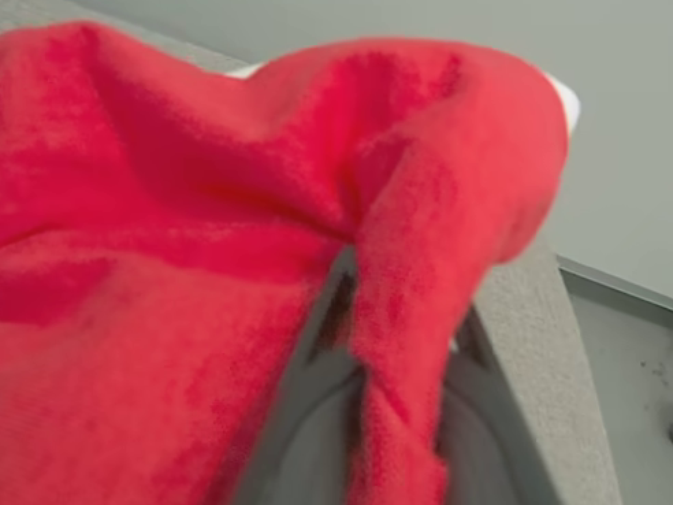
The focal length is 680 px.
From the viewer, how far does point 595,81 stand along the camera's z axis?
21.51 inches

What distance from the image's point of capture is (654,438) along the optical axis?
2.290 feet

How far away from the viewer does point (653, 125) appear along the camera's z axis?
581 mm

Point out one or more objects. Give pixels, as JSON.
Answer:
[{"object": "red garment", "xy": [49, 315]}]

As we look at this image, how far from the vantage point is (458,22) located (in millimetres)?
504

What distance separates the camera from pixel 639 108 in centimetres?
56.7

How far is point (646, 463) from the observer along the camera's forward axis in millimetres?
685

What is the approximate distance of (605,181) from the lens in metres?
0.645
